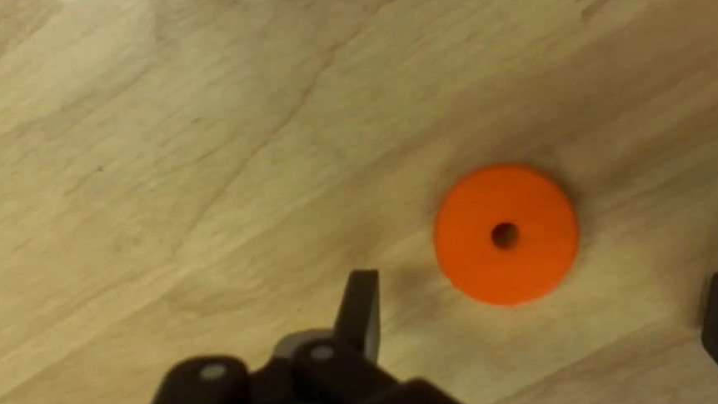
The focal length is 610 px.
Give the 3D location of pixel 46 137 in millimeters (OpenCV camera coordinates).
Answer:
(-86, -18, 180)

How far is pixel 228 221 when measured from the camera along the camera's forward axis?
175 millimetres

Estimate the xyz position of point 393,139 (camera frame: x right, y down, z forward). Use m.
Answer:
(0.009, -0.016, 0.162)

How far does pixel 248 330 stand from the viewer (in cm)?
18.0

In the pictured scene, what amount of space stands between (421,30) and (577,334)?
0.091 m

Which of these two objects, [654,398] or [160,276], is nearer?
[654,398]

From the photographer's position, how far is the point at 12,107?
18.1cm

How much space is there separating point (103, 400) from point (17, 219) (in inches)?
2.33

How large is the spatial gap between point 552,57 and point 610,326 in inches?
2.91

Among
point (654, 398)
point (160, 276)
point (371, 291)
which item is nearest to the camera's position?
point (371, 291)

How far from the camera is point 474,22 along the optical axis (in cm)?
15.2

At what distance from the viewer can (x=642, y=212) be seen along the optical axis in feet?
0.500

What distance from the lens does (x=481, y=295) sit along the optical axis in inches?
6.21

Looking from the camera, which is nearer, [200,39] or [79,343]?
[200,39]

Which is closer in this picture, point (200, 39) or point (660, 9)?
point (660, 9)

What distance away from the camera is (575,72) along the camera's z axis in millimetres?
150

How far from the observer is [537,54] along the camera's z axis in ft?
0.494

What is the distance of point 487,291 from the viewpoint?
157 mm

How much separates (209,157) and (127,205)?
2.8 cm

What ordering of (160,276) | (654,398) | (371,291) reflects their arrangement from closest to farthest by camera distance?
(371,291)
(654,398)
(160,276)

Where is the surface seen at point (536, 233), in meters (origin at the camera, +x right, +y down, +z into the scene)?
(0.045, 0.008, 0.151)

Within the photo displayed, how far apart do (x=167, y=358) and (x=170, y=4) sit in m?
0.100

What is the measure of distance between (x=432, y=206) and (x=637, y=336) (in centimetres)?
6.6
